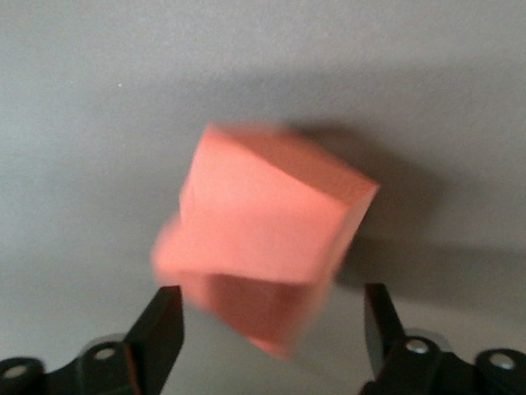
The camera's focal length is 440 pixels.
| the orange block in-plane end effector correction | Left by 0cm, up by 3cm. |
| camera-to-orange block distance | 15cm. |
